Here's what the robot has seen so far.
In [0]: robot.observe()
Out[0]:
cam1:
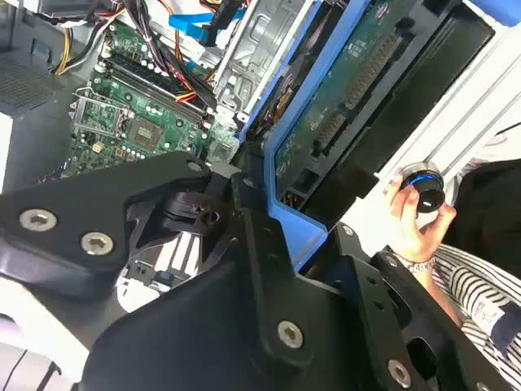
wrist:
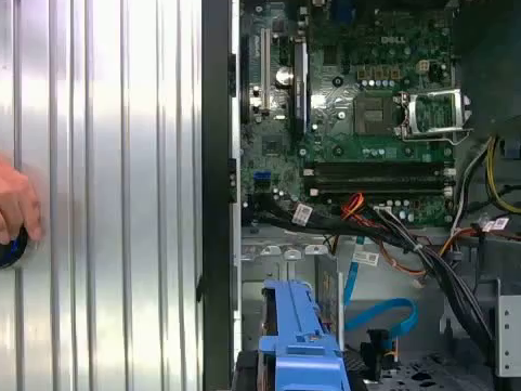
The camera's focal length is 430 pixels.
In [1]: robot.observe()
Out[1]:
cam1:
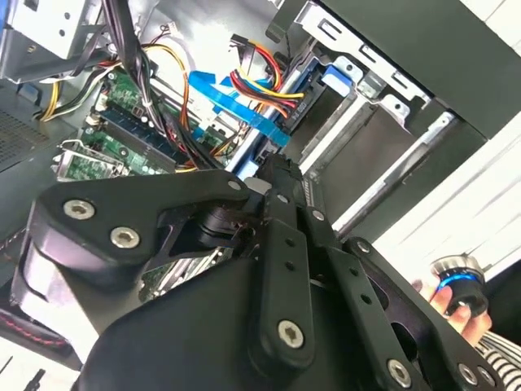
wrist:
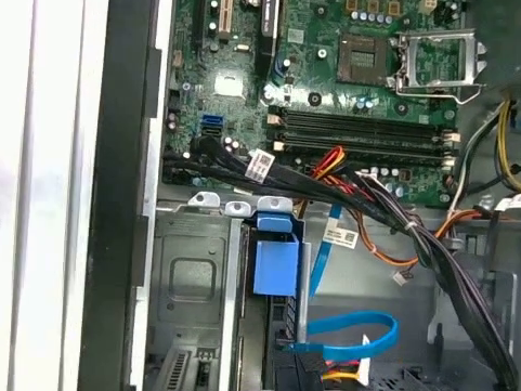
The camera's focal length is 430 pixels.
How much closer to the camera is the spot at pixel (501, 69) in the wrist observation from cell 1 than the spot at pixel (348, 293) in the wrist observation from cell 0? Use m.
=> 0.092 m
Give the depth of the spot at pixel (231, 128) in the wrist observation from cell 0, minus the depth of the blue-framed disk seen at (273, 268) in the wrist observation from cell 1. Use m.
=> 0.100 m
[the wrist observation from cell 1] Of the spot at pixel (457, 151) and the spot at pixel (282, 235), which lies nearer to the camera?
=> The spot at pixel (282, 235)
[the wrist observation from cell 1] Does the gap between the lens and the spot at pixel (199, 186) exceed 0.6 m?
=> No
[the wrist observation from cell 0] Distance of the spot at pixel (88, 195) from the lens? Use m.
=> 0.482 m
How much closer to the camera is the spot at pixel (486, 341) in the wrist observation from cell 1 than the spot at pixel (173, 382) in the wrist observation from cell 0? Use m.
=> 0.228 m
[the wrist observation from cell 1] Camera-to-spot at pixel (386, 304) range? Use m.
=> 0.374 m
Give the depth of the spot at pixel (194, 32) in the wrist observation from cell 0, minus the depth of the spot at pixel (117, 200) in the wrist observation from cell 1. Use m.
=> 0.303 m
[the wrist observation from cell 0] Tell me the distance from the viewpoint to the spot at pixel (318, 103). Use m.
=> 0.467 m
